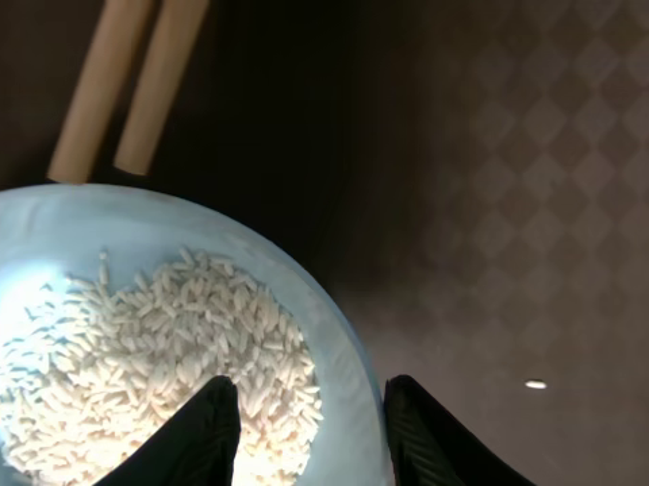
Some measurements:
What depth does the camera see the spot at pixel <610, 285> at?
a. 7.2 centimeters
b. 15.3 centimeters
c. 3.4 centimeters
b

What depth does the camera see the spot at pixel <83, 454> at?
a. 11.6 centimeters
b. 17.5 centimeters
a

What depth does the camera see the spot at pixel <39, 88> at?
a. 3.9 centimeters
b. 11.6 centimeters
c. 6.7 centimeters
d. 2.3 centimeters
b

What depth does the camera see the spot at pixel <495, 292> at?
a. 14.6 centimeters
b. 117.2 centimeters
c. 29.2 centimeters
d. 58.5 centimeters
a

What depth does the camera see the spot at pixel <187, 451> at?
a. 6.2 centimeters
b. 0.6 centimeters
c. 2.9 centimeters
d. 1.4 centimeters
a

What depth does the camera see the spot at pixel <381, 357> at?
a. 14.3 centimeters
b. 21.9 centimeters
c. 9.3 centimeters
a

